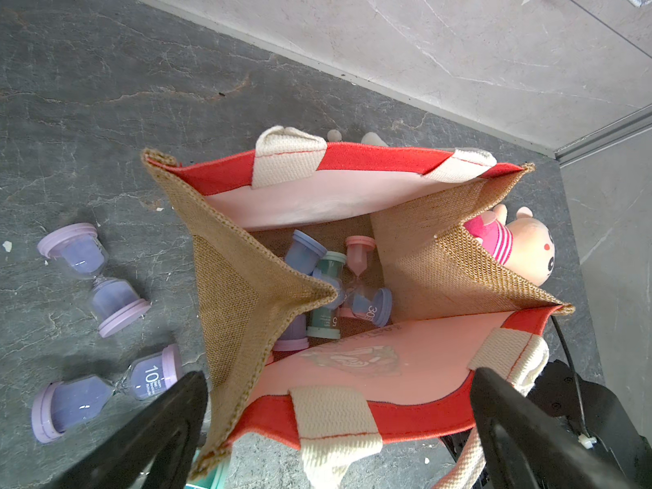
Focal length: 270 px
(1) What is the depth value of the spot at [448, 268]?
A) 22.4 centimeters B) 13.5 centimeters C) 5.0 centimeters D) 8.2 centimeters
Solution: A)
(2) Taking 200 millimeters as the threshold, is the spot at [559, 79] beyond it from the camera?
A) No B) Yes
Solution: B)
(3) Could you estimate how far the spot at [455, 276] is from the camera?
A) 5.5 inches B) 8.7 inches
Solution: B)
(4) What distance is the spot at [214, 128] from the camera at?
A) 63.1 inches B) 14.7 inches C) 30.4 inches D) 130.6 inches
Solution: B)
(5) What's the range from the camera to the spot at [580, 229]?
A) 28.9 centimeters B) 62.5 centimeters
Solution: B)
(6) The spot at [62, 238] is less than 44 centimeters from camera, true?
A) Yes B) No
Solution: A)
